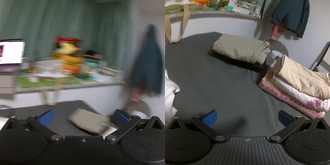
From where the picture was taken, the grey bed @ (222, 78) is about 0.261 m away.
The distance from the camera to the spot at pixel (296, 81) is 0.242 m.
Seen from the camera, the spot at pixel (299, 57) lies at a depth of 1.335 m.
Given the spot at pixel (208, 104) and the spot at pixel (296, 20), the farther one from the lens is the spot at pixel (296, 20).
